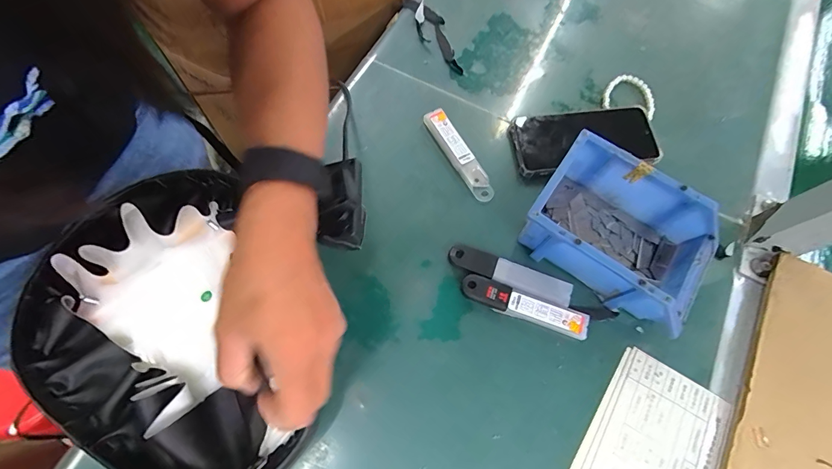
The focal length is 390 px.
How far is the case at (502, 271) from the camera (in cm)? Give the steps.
Endpoints: (449, 251), (570, 297)
Actual size ≈ 13.4 cm
Apparent size = √((570 − 449)² + (297 − 251)²) = 129 px
Distance from the camera = focal length × actual size ÷ apparent size = 390 × 13.4 ÷ 129 = 40.5 cm
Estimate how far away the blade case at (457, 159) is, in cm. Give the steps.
Endpoints: (429, 112), (490, 201)
Actual size ≈ 12.4 cm
Apparent size = √((490 − 429)² + (201 − 112)²) = 108 px
Distance from the camera = focal length × actual size ÷ apparent size = 390 × 12.4 ÷ 108 = 44.8 cm
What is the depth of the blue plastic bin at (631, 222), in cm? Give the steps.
Endpoints: (542, 190), (702, 280)
Actual size ≈ 18.0 cm
Apparent size = √((702 − 542)² + (280 − 190)²) = 184 px
Distance from the camera = focal length × actual size ÷ apparent size = 390 × 18.0 ÷ 184 = 38.2 cm
